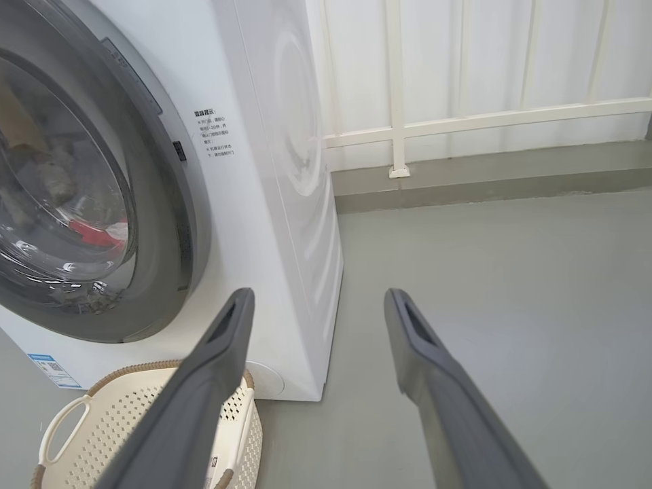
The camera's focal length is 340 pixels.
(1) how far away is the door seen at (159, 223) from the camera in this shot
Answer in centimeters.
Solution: That's 35.0 cm.
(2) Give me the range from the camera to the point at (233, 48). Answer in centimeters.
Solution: Its depth is about 31.2 cm.
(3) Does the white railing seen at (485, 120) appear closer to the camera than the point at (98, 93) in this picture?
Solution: No
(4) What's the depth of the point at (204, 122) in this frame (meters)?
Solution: 0.331 m or so.
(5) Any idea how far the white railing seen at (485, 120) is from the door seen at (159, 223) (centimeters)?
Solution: They're about 112.9 cm apart.
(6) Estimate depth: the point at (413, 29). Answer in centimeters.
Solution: Maybe 103.8 cm.
